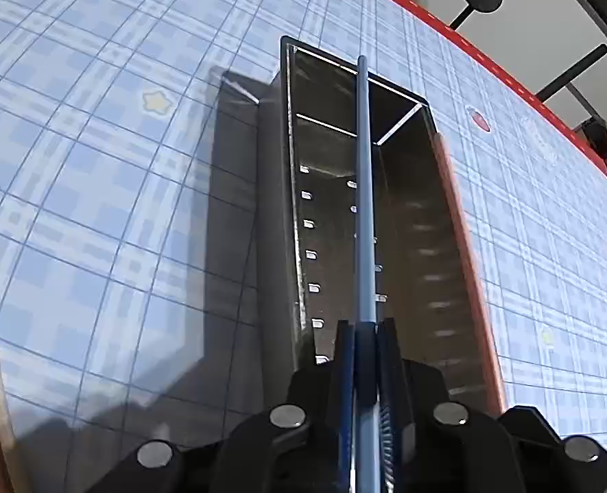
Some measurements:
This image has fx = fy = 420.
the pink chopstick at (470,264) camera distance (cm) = 18.1
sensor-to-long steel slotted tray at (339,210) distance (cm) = 21.3
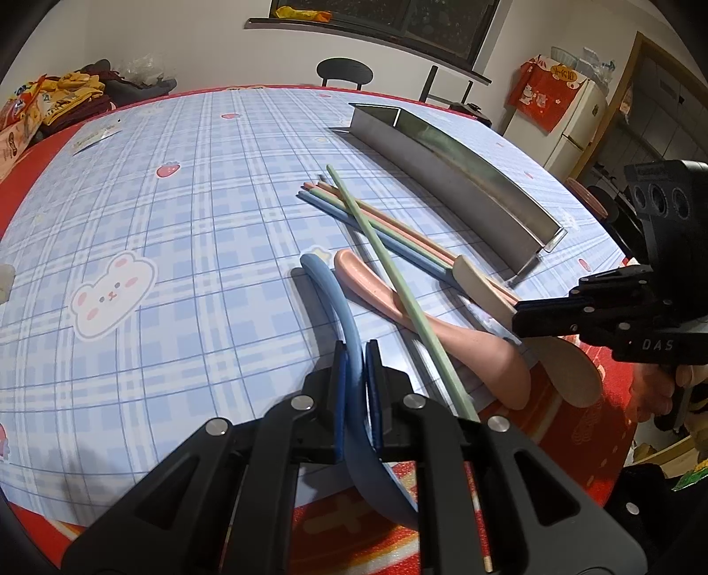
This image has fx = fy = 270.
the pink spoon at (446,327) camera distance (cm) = 14.6
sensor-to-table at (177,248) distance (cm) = 14.7
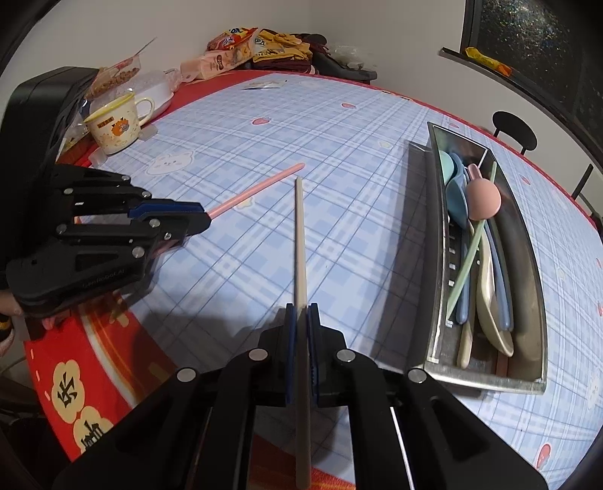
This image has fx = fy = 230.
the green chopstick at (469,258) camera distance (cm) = 12.9
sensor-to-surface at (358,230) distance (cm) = 17.3
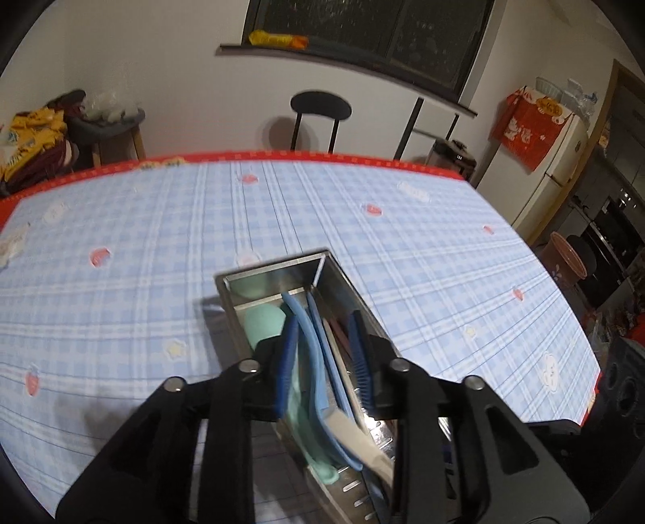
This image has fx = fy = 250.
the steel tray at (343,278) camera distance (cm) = 19.5
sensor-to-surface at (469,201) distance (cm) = 48.2
